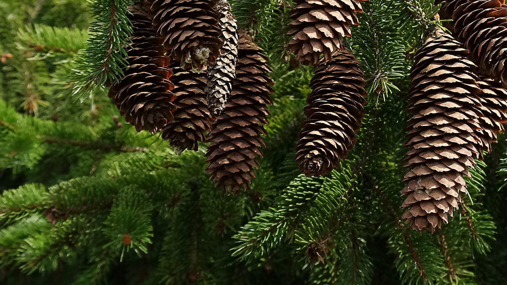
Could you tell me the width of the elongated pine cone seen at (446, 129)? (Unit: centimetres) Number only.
5.4

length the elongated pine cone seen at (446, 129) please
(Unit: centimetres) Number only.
11.5

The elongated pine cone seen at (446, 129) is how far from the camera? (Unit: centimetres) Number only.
48.9

